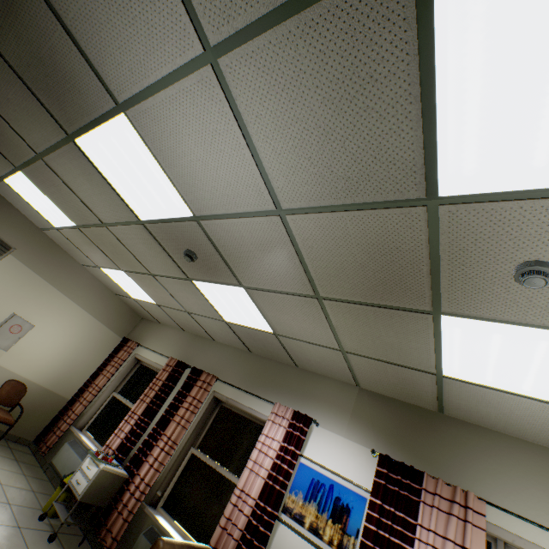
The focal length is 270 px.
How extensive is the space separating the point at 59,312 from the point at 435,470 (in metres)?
7.11

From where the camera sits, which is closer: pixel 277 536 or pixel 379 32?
pixel 379 32

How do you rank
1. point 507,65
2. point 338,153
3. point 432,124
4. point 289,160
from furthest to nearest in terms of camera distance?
point 289,160 > point 338,153 > point 432,124 > point 507,65

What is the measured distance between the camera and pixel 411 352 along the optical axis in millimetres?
2633

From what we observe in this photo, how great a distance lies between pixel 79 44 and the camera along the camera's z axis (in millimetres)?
1791

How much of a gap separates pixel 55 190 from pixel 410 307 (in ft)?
15.1

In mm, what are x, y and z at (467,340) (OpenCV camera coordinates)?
(1514, 523, 2158)

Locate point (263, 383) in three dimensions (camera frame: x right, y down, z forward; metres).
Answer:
(-0.18, 1.80, 4.55)

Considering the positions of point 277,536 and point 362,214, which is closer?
point 362,214

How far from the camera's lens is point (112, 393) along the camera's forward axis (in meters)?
5.94

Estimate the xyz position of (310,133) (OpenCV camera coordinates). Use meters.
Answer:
(0.20, -0.78, 1.52)

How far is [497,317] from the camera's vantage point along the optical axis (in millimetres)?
1852

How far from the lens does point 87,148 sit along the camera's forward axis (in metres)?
2.64

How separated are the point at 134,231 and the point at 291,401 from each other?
3.27m

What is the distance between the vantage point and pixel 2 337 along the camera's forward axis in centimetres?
505

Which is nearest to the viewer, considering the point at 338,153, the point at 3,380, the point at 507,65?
the point at 507,65

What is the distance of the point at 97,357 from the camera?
6555 millimetres

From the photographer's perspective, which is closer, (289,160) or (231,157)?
(289,160)

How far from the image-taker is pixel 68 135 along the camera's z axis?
8.66ft

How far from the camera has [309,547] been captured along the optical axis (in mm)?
2939

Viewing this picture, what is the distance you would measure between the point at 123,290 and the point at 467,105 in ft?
21.6

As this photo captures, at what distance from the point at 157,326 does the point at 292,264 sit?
5512 mm

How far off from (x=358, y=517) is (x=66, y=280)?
6670 millimetres
